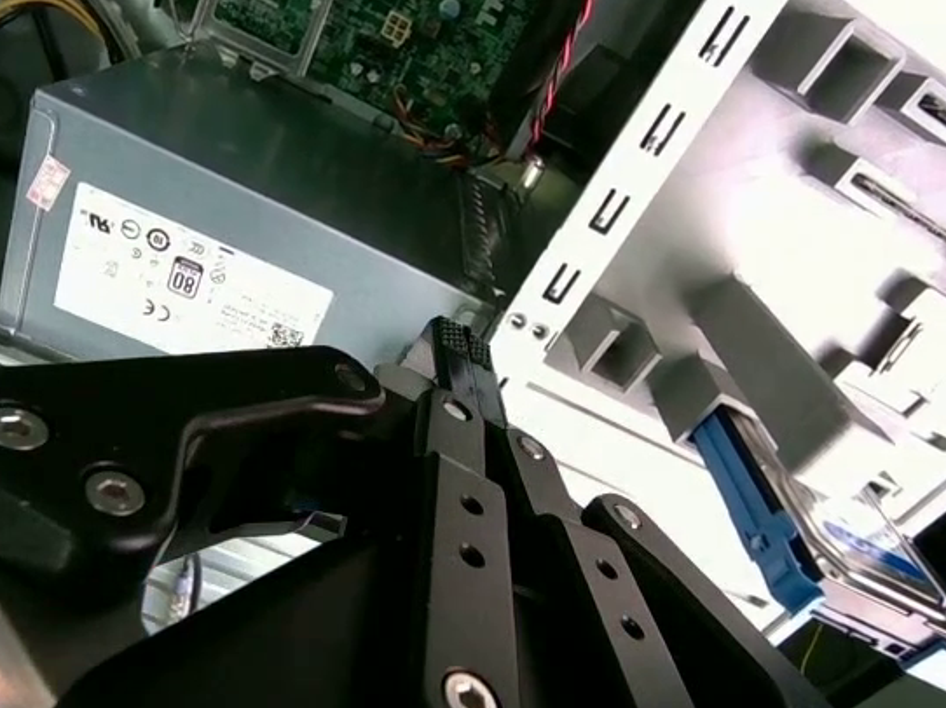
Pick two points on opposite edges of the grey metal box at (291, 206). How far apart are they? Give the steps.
Physical size ≈ 15.2 cm
Edges: (16, 201), (463, 210)
Apparent size = √((463 - 16)² + (210 - 201)²) = 447 px
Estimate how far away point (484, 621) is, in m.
0.074
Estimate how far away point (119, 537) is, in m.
0.068
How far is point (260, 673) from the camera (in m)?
0.066
